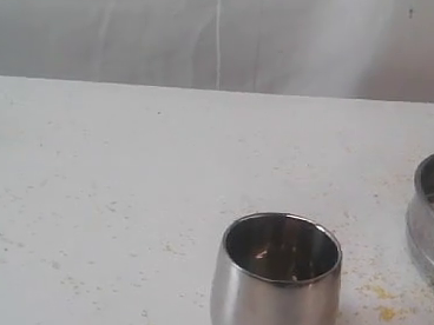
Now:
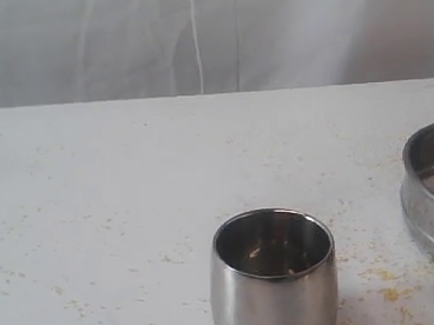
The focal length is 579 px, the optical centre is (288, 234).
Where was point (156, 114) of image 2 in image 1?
[171, 103]
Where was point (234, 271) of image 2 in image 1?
[240, 270]
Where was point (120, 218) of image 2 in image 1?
[125, 201]
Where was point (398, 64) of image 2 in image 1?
[415, 86]
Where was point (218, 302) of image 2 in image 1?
[218, 298]
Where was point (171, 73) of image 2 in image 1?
[190, 64]
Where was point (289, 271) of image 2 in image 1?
[293, 277]
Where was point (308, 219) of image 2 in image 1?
[318, 229]
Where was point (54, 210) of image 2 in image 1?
[60, 184]
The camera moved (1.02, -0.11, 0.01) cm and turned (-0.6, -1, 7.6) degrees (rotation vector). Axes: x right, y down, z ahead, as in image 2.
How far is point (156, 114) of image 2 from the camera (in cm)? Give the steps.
Match in image 1: (171, 103)
Lens distortion: small
Without the rotation = (171, 103) rotated by (0.6, 1, -7.6) degrees = (165, 113)
Disparity in x = 165 - 156 = 9 px, too small to triangulate
Estimated depth: about 65.3 cm
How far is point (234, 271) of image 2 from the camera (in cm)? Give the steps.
Match in image 1: (240, 270)
Lens distortion: small
Without the rotation = (240, 270) rotated by (0.6, 1, -7.6) degrees = (255, 269)
Disparity in x = 255 - 234 = 21 px
Pixels from centre = 255 - 288 = -33 px
Depth = (focal length * move right - pixels from centre * move ahead) / disparity = (579 * 1.02 - (-33) * 0.01) / 21 = (590.58 - (-0.33)) / 21 = 590.91 / 21 = 28.1 cm
